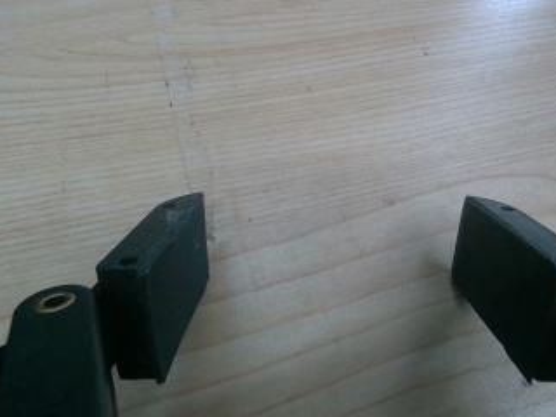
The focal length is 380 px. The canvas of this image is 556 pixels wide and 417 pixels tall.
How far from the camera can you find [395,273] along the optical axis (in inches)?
4.00

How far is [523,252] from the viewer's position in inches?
2.59

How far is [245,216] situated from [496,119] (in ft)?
0.30

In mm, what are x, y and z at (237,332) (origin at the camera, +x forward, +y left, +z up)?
(96, 10, -32)

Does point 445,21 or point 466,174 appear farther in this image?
point 445,21

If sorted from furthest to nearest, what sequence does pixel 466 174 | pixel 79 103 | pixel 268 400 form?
pixel 79 103, pixel 466 174, pixel 268 400

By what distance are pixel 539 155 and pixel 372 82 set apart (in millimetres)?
61

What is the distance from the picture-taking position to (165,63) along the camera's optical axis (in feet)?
0.47

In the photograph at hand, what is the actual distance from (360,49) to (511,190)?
0.08 m

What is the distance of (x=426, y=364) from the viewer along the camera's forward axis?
90 millimetres

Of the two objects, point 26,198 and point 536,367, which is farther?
point 26,198

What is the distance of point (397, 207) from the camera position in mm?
111

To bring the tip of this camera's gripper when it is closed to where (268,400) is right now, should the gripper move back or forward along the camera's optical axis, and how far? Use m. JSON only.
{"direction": "back", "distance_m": 0.023}

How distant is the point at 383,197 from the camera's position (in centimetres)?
11.3

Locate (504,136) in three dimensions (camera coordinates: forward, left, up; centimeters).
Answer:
(12.2, -7.6, 2.4)

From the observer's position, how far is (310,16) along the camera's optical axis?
0.15 m

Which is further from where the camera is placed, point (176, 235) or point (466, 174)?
point (466, 174)

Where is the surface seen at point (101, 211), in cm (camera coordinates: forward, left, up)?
(11.5, 5.3, -0.1)

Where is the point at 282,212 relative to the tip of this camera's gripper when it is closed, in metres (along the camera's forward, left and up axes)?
(0.000, 0.015, 0.005)

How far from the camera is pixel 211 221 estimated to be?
0.366 feet

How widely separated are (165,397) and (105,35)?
0.14 meters

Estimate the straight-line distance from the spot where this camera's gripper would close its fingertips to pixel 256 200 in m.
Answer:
0.02

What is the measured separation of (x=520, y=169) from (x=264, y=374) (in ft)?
0.33

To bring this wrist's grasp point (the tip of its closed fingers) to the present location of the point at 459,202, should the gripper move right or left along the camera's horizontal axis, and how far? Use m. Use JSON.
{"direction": "right", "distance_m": 0.039}

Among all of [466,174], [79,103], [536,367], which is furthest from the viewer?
[79,103]

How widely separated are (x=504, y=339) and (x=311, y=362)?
1.71 inches

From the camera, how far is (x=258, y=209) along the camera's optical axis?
113 mm
